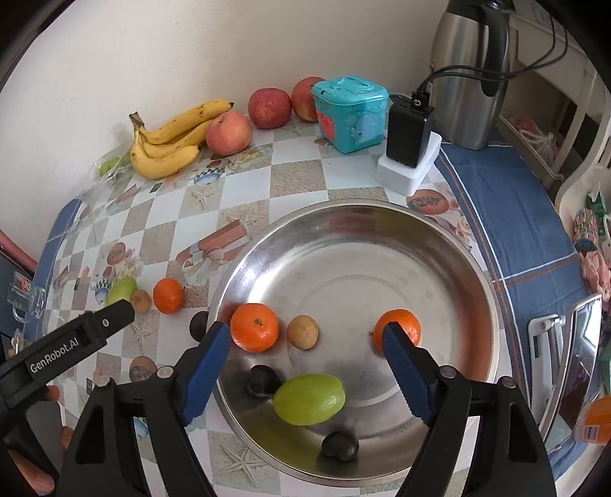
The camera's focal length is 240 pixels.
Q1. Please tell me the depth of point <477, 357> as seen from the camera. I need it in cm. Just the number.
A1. 13.7

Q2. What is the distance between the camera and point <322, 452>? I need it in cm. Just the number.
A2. 13.5

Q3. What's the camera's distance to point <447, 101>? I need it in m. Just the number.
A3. 0.235

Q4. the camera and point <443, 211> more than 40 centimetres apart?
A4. No

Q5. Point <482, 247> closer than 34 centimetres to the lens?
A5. Yes

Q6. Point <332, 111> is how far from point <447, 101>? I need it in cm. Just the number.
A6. 19.0

